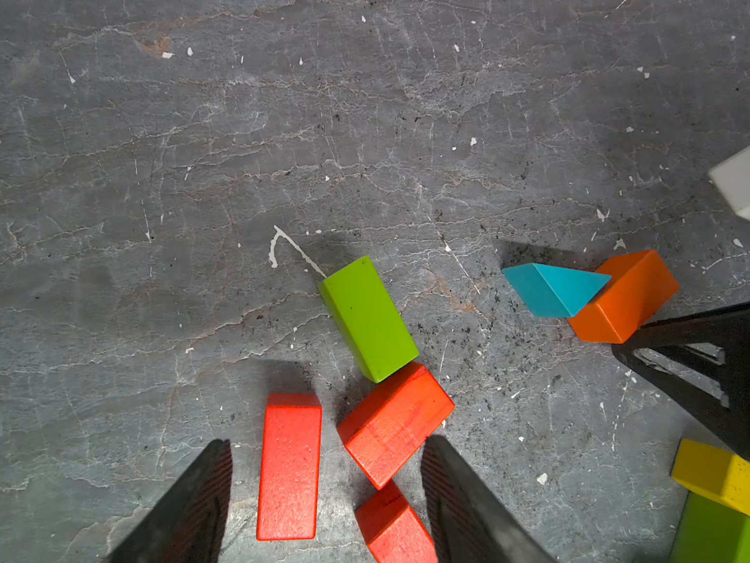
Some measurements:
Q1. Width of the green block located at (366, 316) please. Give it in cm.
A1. 3.3 centimeters

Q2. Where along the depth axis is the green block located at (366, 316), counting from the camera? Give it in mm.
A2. 178 millimeters

